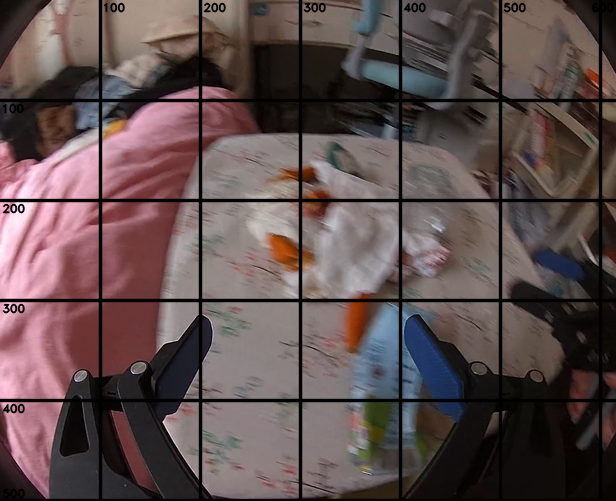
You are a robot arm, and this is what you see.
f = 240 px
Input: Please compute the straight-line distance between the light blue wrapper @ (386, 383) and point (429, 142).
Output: 119.4 cm
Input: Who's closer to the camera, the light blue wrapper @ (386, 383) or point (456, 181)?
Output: the light blue wrapper @ (386, 383)
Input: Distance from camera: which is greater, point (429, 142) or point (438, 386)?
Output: point (429, 142)
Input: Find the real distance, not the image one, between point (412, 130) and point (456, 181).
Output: 97.2 cm
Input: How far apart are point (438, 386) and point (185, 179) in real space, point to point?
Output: 35.9 cm
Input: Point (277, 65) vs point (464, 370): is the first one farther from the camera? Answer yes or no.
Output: yes
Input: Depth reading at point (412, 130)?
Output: 111.4 cm
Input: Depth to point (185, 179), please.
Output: 30.3 cm
